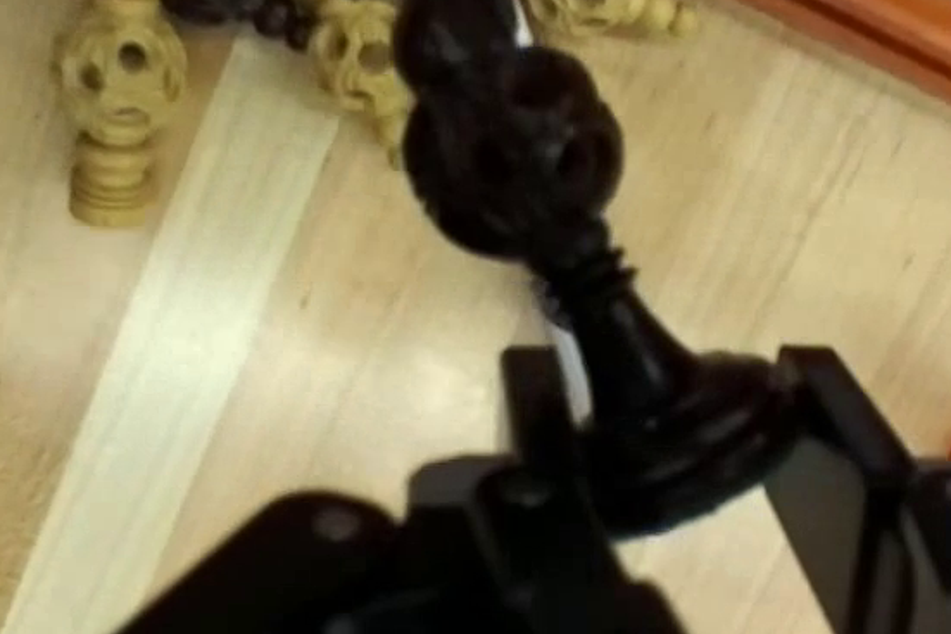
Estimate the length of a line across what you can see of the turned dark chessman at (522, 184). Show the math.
Real size ≈ 2.4 cm
Endpoints: (442, 230), (619, 129)
Apparent size = √((619 - 442)² + (230 - 129)²) = 204 px
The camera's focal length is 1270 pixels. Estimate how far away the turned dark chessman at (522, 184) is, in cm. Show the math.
Distance = focal length × real size / apparent size = 1270 × 2.4 / 204 = 14.9 cm
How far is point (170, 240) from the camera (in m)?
0.266
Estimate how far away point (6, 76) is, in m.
0.257
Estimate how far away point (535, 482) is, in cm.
12.7
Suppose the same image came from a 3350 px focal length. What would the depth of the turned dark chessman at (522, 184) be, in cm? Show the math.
Distance = focal length × real size / apparent size = 3350 × 2.4 / 204 = 39.4 cm
